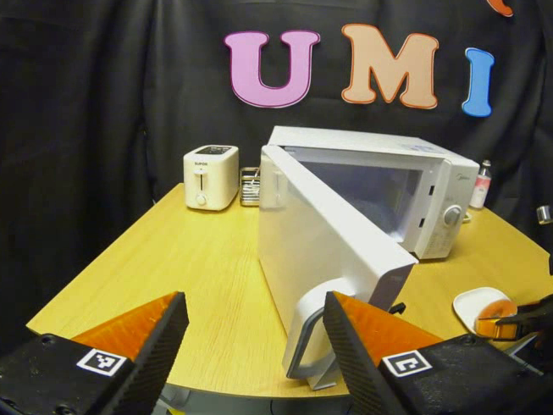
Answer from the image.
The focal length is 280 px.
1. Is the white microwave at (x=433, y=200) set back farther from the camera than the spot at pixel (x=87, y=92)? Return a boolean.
false
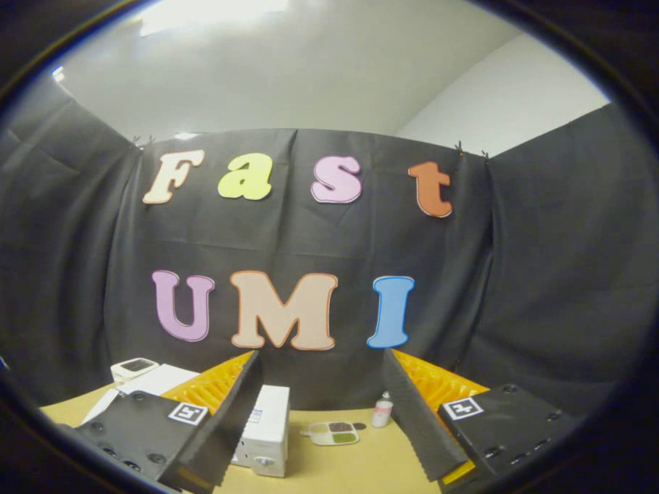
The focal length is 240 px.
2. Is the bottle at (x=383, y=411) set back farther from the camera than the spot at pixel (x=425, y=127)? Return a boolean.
false
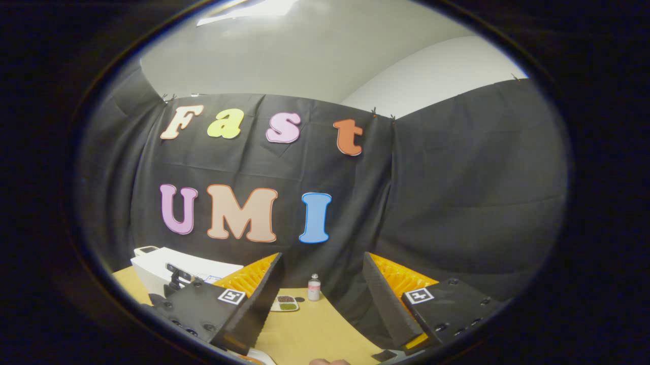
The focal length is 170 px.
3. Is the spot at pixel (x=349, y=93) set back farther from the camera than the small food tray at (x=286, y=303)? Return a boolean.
true
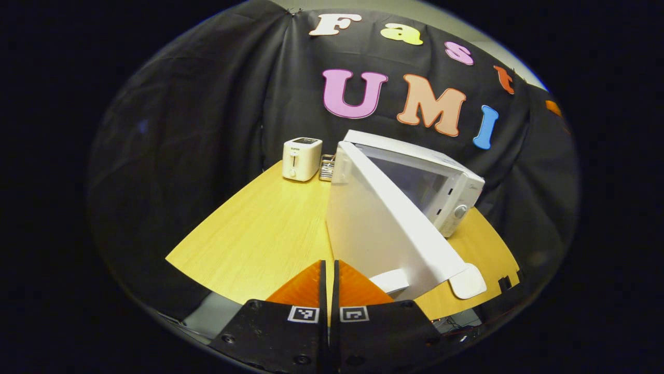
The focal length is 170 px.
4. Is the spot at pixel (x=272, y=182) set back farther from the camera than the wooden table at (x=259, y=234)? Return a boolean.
true
